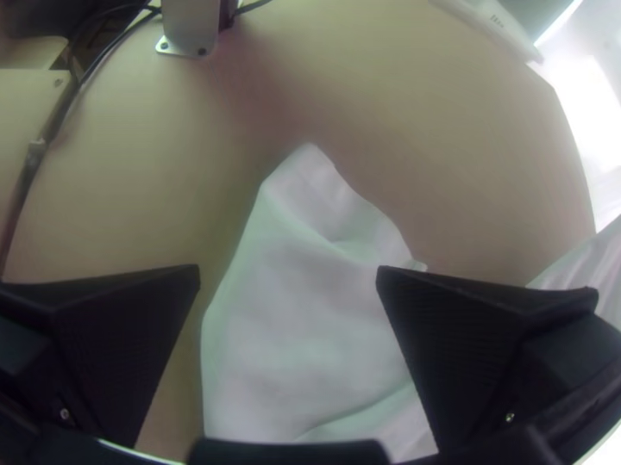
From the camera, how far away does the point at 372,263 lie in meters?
0.20

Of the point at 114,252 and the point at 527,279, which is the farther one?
the point at 527,279

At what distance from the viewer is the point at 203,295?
0.575 ft

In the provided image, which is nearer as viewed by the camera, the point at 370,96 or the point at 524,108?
the point at 370,96

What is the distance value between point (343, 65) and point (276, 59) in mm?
68

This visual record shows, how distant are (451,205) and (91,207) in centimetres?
29.1

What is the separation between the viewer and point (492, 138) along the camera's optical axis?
0.29m

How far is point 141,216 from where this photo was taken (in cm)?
17.5

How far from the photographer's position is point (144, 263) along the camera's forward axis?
0.17m

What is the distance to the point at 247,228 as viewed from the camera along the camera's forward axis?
18.8 cm

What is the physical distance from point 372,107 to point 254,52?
0.12 metres

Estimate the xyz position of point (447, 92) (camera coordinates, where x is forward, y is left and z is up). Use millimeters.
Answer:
(293, -164, 158)

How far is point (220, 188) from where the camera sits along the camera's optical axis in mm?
195

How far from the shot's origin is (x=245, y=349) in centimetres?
16.8

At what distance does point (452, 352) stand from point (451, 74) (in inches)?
14.31

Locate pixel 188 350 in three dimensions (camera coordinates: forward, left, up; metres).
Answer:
(0.164, 0.074, -0.076)

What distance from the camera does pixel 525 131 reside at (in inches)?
13.01

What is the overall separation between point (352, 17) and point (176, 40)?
0.21 metres

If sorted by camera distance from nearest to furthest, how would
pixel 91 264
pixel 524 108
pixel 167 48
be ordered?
pixel 91 264, pixel 167 48, pixel 524 108

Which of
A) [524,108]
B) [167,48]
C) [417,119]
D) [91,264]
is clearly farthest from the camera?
[524,108]

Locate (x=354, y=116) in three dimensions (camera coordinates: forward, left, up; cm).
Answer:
(24.2, -3.9, 10.0)

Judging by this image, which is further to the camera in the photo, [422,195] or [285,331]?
[422,195]
